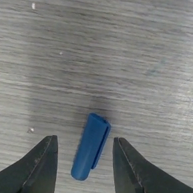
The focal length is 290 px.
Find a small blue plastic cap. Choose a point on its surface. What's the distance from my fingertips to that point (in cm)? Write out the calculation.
Where the fingertips would meet: pixel (83, 144), depth ~ 14.9 cm
Small blue plastic cap: pixel (91, 144), depth ~ 16.9 cm
Forward = object depth - fingertip depth = 16.9 - 14.9 = 2.0 cm
Right of the fingertips ~ 0.4 cm
Down from the fingertips ~ 0.3 cm
Distance = sqrt(forward**2 + right**2 + down**2) = sqrt(2.0**2 + 0.4**2 + 0.3**2) = 2.1 cm
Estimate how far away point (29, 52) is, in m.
0.159
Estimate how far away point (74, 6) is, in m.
0.150
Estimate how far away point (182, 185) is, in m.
0.085
